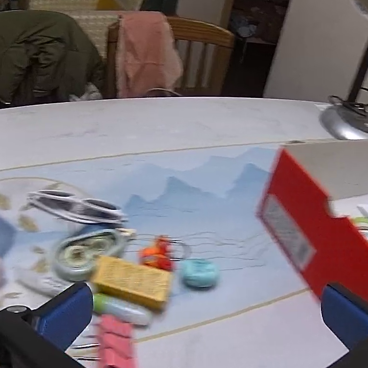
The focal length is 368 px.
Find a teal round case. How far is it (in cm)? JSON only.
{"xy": [200, 274], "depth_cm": 37.8}
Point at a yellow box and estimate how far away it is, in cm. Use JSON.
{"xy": [133, 281], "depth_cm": 34.0}
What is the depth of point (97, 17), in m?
1.723
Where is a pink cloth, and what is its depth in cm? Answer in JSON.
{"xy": [145, 51], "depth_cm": 115.9}
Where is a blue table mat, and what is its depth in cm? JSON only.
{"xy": [236, 176], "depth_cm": 56.1}
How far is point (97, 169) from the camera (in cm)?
50.7
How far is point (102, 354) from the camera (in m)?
0.288
